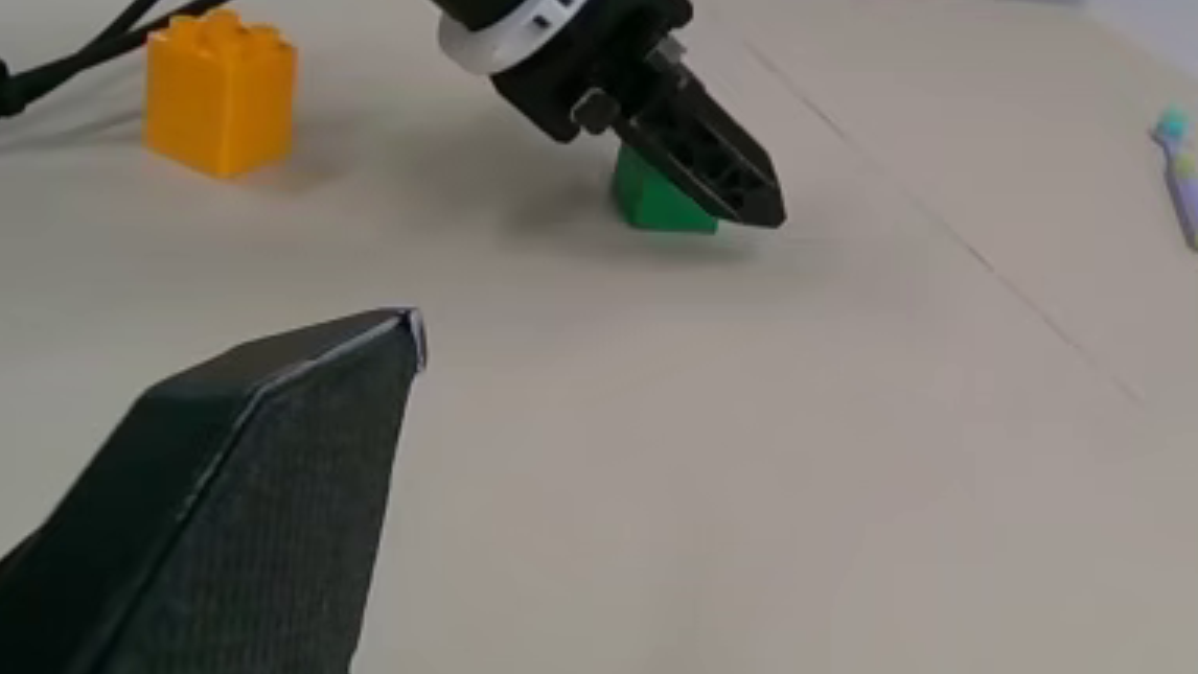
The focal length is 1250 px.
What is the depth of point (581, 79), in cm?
36.9
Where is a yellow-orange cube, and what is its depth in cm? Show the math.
Position in the image: (221, 92)
Endpoints: (221, 7), (221, 177)
Span in the image = 177 - 7 = 170 px
True span: about 4.9 cm
Depth = focal length * true span / span in the image = 1250 * 4.9 / 170 = 36.0 cm
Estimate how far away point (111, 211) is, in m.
0.333
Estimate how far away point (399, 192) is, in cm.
38.8
